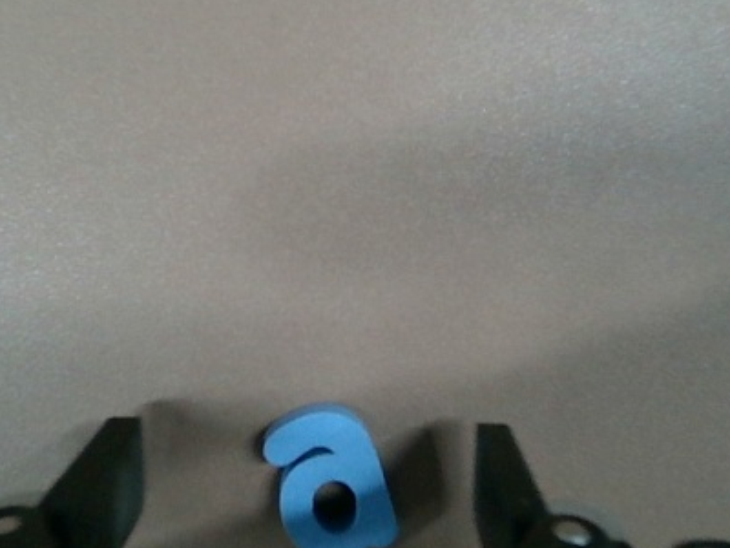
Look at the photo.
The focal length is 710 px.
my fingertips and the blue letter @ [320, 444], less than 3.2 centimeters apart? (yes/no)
Yes
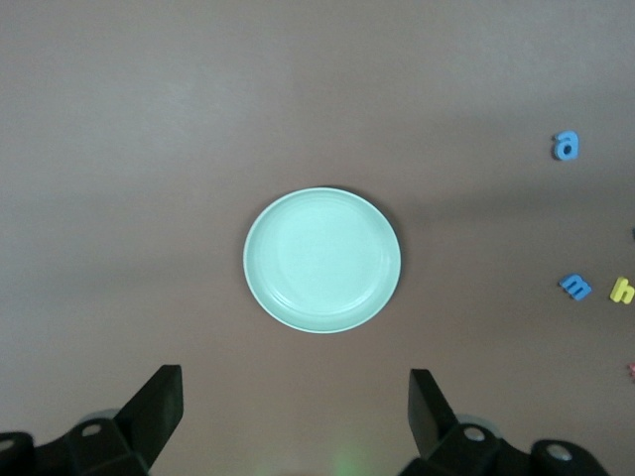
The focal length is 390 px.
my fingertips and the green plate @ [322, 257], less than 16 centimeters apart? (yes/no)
No
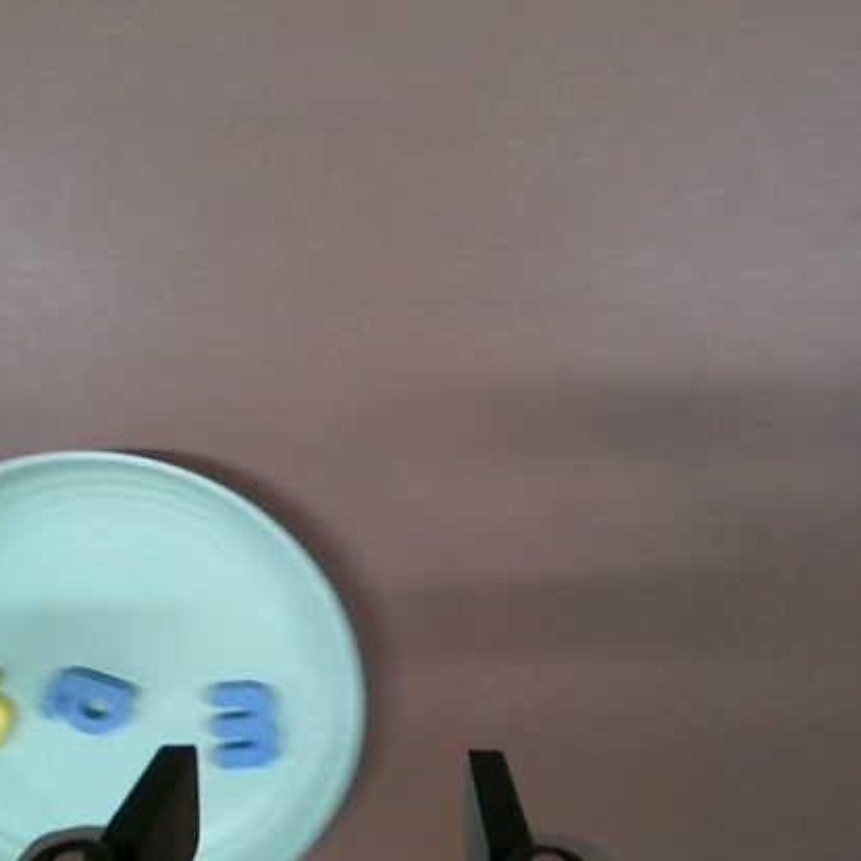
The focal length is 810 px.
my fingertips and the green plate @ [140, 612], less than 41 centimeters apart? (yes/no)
Yes
